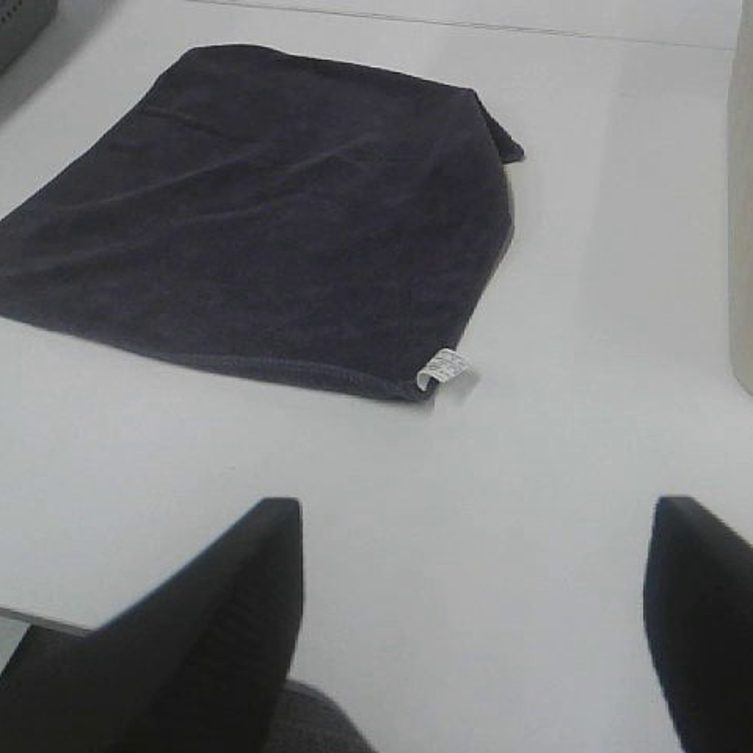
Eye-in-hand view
Q: Please report the left/right offset of the dark charcoal-purple towel at 294,220 from the gripper.
A: left: 11.1 cm
Q: what is distance of the dark charcoal-purple towel at 294,220 to the camera
A: 52.3 cm
